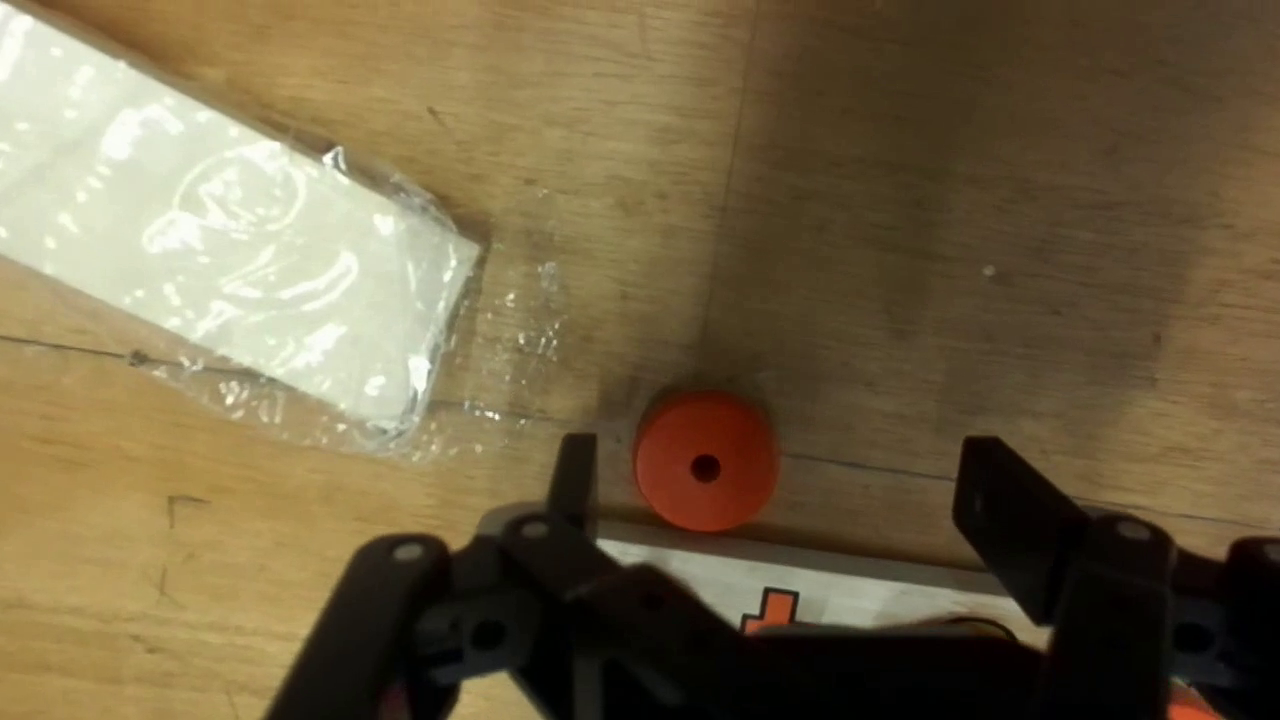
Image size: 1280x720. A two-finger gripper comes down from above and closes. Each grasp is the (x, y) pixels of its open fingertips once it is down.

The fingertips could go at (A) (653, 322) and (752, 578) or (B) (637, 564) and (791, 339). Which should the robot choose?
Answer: B

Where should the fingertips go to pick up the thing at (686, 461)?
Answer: [[594, 459], [822, 450]]

